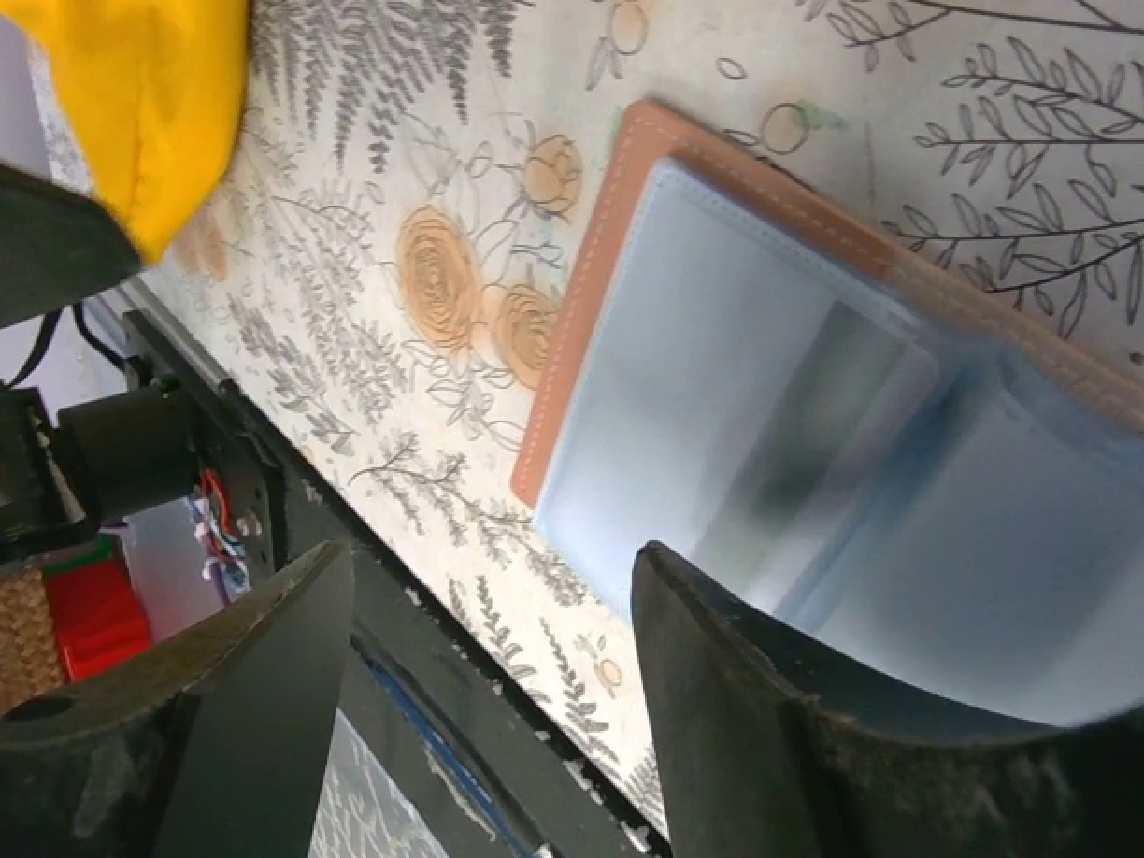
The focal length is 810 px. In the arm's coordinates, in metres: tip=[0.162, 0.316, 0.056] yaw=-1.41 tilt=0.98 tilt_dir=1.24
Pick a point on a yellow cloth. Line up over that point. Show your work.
Yellow cloth: at (146, 55)
Where the gripper would land: (632, 494)
Error right in the picture: about -0.233 m
Error up in the picture: about 0.083 m
Picture right, in the arm's axes = (cos(yaw), sin(yaw)) = (cos(-1.41), sin(-1.41)) = (0.160, -0.987)
Picture up, in the arm's axes = (-sin(yaw), cos(yaw)) = (0.987, 0.160)
Move = error right * picture right + error up * picture up = -0.233 * (0.160, -0.987) + 0.083 * (0.987, 0.160) = (0.045, 0.243) m
Goal = tip + move = (0.162, 0.316) + (0.045, 0.243) = (0.207, 0.559) m
Distance to move = sqrt(0.045^2 + 0.243^2) = 0.247 m
Lined up already (within 0.02 m)? 0.247 >= 0.02, so no
